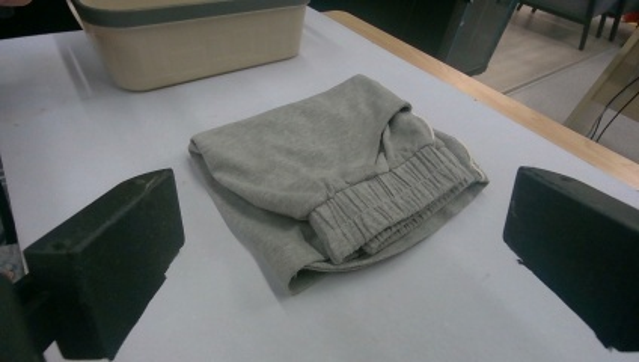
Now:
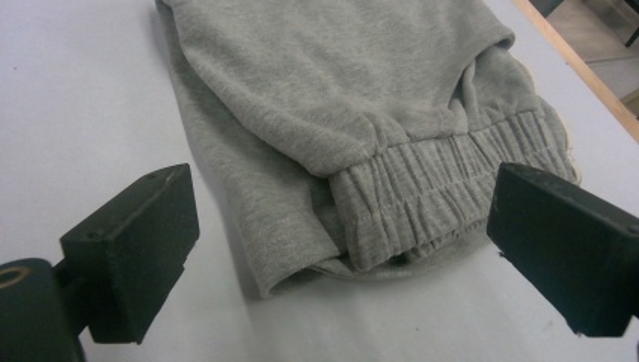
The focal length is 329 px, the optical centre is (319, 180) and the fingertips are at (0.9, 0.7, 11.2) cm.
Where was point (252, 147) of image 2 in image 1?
[263, 216]
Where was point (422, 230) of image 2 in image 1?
[366, 231]
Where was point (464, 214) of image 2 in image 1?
[392, 217]
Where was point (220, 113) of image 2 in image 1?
[241, 203]
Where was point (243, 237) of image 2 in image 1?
[268, 263]
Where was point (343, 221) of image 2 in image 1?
[321, 239]
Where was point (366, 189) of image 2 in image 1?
[327, 217]
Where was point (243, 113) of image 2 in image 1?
[252, 198]
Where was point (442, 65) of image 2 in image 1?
[368, 134]
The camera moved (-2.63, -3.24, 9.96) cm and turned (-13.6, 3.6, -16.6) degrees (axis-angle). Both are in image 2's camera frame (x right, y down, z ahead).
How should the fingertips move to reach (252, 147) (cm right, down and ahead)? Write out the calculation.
In image 1: (263, 216)
Lens distortion: small
Corrected for the turn = (263, 216) rotated by (13.6, -3.6, 16.6) degrees = (244, 118)
Parallax in y = 118 - 147 = -29 px
Pixels from centre = 118 - 180 = -62 px
Depth = (focal length * move down - pixels from centre * move ahead) / parallax = (329 * (-3.24) - (-62) * 9.96) / (-29) = (-1065.96 - (-617.52)) / (-29) = -448.44 / (-29) = 15.5 cm
Right of the camera = (x - centre x) * depth / focal length = (252 - 319) * 15.5 / 329 = -3.2 cm
Down from the camera = (y - centre y) * depth / focal length = (147 - 180) * 15.5 / 329 = -1.6 cm
From the fingertips = (right, down, depth) - fingertips = (-3.2, -1.6, 15.5) - (0.9, 0.7, 11.2) = (-4.1, -2.3, 4.3) cm
Would the fingertips close on that exact spot? no
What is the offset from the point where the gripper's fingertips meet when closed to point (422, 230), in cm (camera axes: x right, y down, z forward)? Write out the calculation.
In image 1: (366, 231)
Lens distortion: small
Corrected for the turn = (366, 231) rotated by (13.6, -3.6, 16.6) degrees = (340, 162)
Parallax in x = 340 - 422 = -82 px
Pixels from centre = 340 - 319 = 21 px
Depth = (focal length * move right - pixels from centre * move ahead) / parallax = (329 * (-2.63) - 21 * 9.96) / (-82) = (-865.27 - 209.16) / (-82) = -1074.43 / (-82) = 13.1 cm
Right of the camera = (x - centre x) * depth / focal length = (422 - 319) * 13.1 / 329 = 4.1 cm
Down from the camera = (y - centre y) * depth / focal length = (230 - 180) * 13.1 / 329 = 2.0 cm
From the fingertips = (right, down, depth) - fingertips = (4.1, 2.0, 13.1) - (0.9, 0.7, 11.2) = (3.2, 1.3, 1.9) cm
Would the fingertips close on that exact spot? maybe
